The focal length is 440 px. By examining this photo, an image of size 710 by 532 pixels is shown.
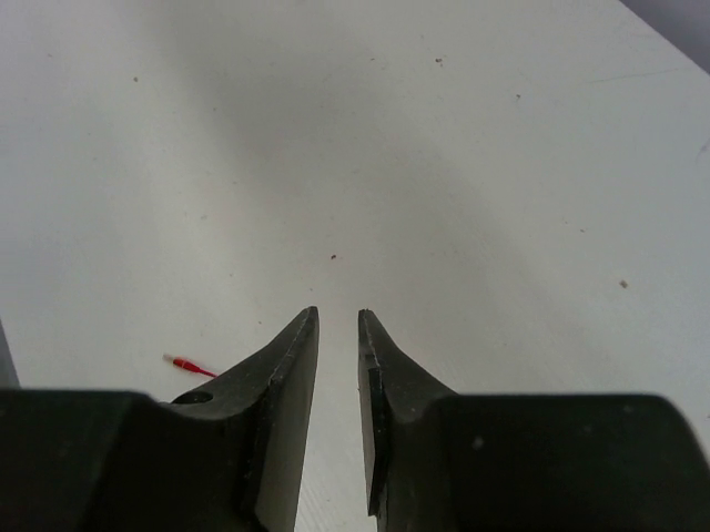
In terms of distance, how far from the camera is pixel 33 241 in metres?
0.41

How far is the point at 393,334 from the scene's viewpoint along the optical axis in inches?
4.64

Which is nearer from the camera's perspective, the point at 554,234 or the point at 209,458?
the point at 209,458

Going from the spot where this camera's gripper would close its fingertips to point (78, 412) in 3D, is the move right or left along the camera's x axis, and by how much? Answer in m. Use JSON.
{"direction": "left", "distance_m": 0.017}

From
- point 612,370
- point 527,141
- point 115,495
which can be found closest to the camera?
point 115,495

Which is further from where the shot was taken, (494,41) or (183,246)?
(494,41)

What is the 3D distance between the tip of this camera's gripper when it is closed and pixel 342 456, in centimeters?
21.8

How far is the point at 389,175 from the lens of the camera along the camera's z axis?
40.9 cm

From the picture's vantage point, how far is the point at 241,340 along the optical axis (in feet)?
1.20

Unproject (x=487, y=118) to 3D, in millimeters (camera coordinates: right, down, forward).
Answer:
(129, -151, 423)

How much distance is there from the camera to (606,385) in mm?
332

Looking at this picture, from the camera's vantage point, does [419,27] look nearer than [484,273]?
No

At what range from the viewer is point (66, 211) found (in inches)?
16.66

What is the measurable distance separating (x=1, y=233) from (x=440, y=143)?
437mm

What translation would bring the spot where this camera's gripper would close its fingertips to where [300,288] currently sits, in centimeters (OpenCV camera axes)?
(-4.2, -0.3, 22.8)

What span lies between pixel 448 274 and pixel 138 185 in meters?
0.31

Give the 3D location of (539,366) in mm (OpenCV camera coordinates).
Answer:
(145, 74, 341)

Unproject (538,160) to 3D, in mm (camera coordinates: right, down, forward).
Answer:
(171, -105, 403)

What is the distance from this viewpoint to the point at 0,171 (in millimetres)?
446

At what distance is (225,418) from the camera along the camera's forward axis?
6.1 centimetres

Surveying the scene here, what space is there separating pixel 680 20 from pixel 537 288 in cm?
32.5

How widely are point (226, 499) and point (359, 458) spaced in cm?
28.4

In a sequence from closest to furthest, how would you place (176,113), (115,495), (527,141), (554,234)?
1. (115,495)
2. (554,234)
3. (527,141)
4. (176,113)

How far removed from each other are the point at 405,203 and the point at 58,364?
33.5cm

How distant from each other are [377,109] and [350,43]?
9.5 cm

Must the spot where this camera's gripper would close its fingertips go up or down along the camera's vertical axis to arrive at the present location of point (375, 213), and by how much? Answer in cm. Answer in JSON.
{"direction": "up", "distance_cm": 7.1}

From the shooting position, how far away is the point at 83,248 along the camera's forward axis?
407 millimetres
